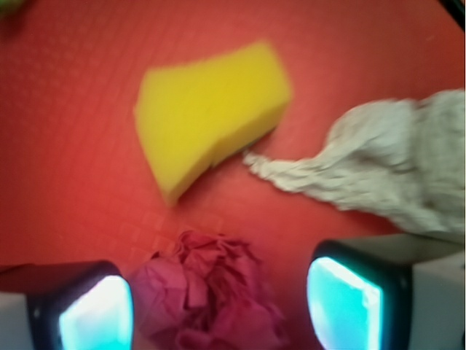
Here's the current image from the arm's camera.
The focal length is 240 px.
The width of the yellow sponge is 3.7 centimetres.
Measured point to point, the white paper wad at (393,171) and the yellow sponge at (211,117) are 7.7 centimetres apart.
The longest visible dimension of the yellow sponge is 5.5 centimetres.
